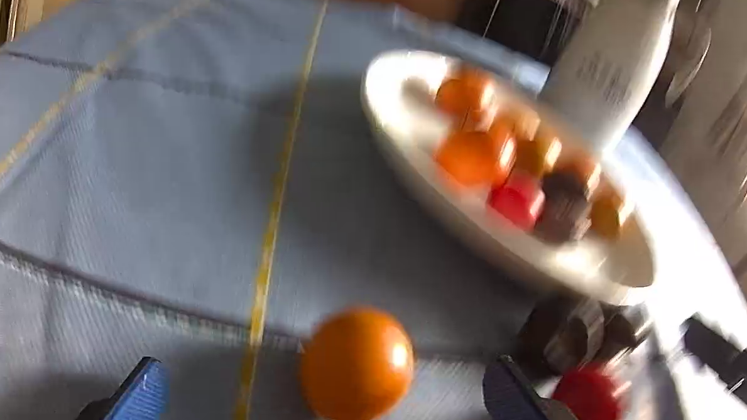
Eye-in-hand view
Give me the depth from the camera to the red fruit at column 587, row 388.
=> The camera is separated from the red fruit at column 587, row 388 by 5 in.
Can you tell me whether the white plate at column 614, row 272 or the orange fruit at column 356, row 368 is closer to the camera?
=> Comparing the white plate at column 614, row 272 with the orange fruit at column 356, row 368, the nearer to the camera is the orange fruit.
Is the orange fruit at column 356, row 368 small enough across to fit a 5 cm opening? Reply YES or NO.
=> YES
